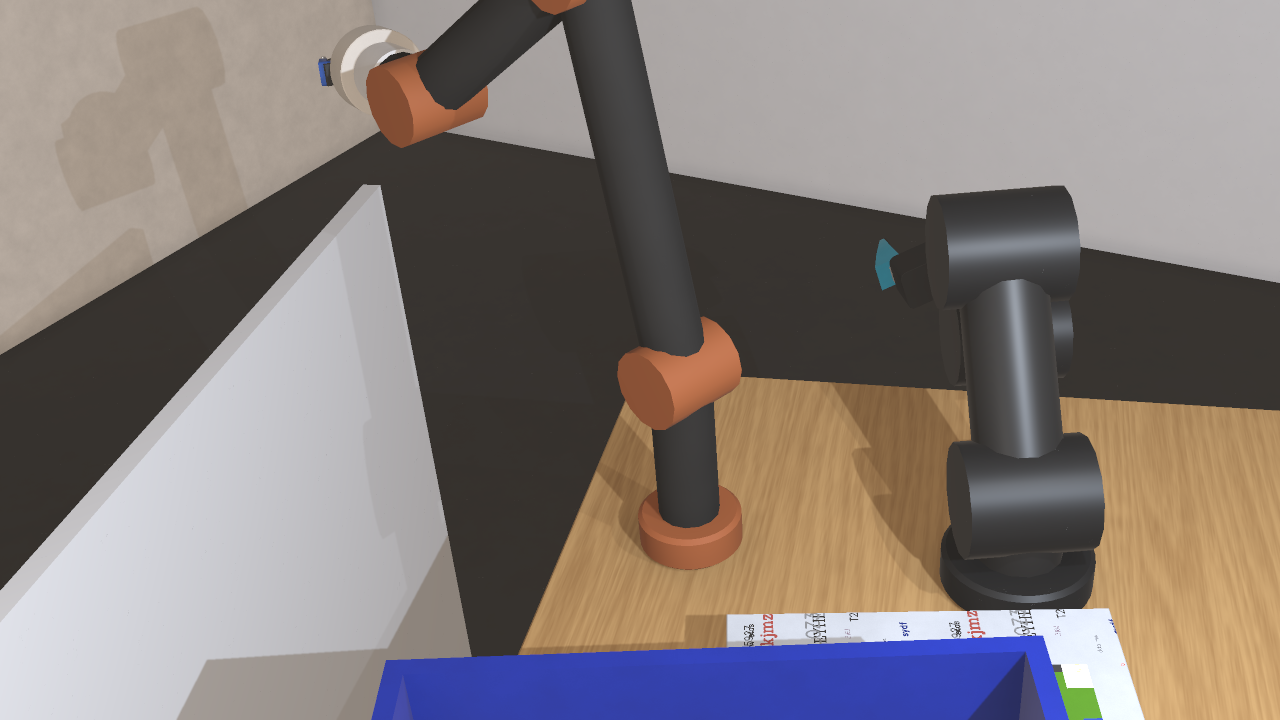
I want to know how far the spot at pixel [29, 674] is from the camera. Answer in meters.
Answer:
0.97
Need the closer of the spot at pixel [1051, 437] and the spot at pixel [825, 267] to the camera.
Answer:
spot at pixel [1051, 437]
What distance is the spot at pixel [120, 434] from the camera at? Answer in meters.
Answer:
2.91
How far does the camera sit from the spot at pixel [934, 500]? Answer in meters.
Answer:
1.30
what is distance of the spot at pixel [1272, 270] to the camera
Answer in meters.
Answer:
3.06
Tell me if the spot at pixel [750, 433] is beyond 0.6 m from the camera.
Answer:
Yes
